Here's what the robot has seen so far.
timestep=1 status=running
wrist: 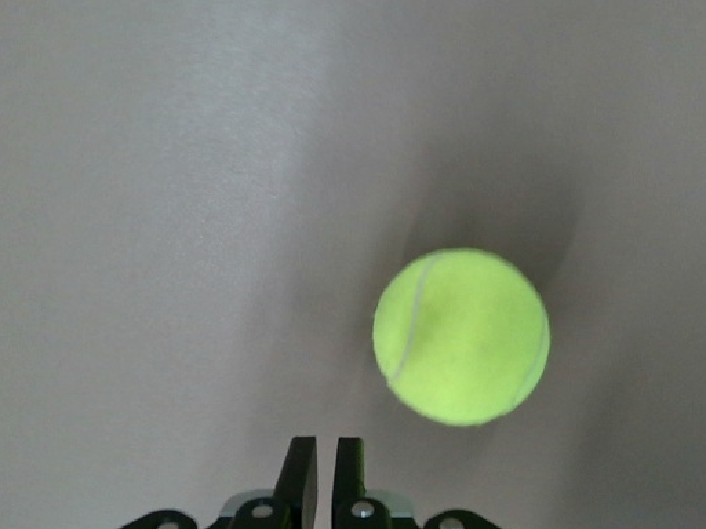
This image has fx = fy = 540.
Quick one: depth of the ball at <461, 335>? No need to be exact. 16 cm
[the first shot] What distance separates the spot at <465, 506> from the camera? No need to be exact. 22 cm
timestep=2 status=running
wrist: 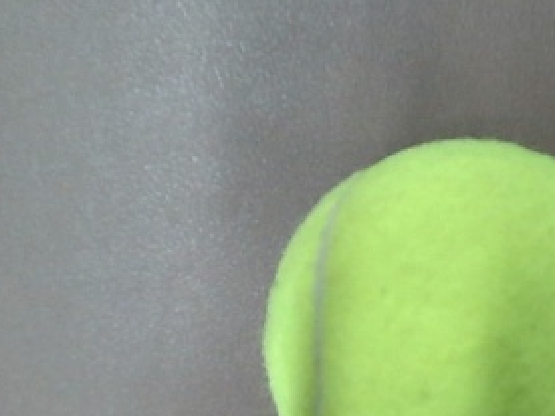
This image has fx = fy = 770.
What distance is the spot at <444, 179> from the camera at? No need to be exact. 11 cm
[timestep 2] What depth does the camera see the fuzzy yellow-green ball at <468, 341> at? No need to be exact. 11 cm
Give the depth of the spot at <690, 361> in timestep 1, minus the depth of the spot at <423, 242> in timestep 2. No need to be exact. 11 cm
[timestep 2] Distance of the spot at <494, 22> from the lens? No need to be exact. 15 cm
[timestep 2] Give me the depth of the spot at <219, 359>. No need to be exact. 16 cm
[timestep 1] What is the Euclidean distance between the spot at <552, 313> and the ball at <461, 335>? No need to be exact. 7 cm
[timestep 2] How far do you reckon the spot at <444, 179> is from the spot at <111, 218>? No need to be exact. 8 cm
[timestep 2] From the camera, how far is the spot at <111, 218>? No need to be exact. 16 cm
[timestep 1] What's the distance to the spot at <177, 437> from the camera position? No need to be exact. 22 cm
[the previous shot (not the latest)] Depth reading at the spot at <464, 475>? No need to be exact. 22 cm
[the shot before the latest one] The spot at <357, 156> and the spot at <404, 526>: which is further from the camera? the spot at <357, 156>
